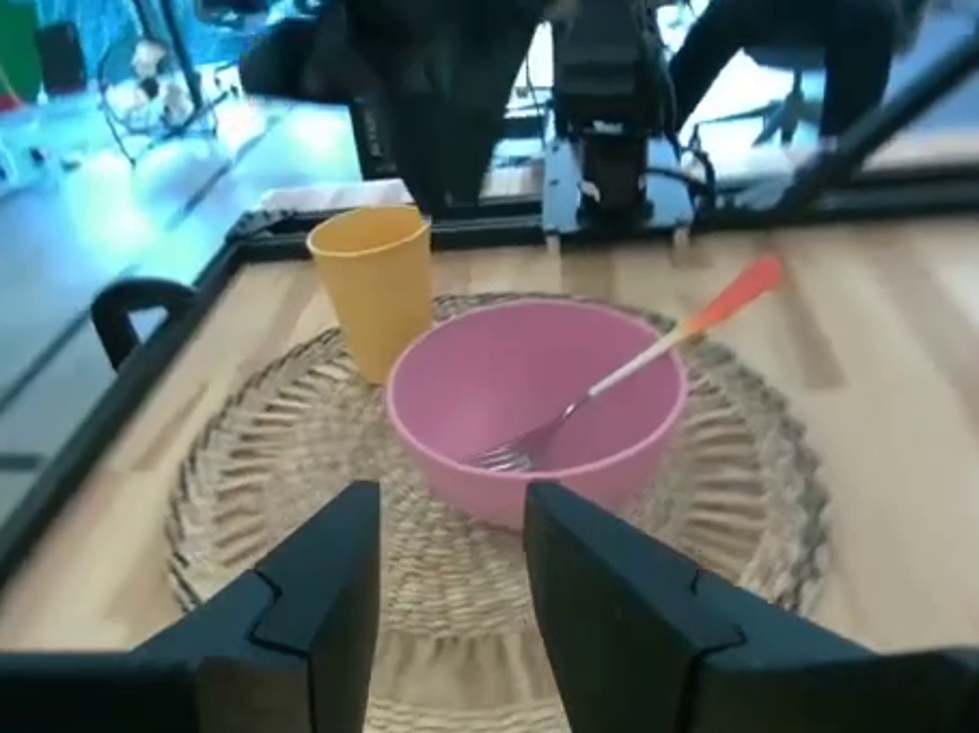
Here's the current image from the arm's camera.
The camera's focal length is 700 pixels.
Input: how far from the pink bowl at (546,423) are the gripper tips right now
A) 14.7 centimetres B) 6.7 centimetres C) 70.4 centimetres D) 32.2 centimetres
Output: D) 32.2 centimetres
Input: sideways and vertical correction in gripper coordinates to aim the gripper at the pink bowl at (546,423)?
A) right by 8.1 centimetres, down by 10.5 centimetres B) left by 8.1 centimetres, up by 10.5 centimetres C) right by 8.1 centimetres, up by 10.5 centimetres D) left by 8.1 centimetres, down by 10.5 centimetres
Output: A) right by 8.1 centimetres, down by 10.5 centimetres
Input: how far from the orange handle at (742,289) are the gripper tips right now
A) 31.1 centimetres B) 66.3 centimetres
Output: A) 31.1 centimetres
